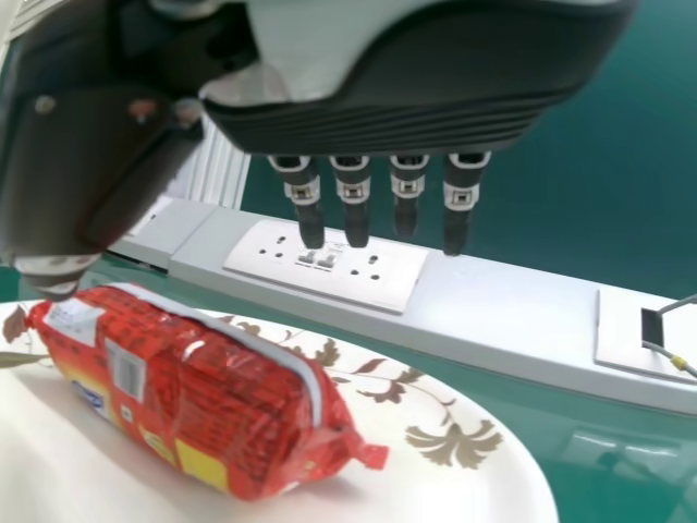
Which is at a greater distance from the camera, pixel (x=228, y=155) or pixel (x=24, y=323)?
pixel (x=228, y=155)
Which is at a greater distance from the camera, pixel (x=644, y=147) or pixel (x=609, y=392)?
pixel (x=644, y=147)
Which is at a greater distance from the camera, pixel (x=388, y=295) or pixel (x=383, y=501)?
pixel (x=388, y=295)
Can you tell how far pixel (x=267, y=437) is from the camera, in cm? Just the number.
10.8
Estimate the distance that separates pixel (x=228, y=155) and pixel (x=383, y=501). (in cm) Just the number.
51.3
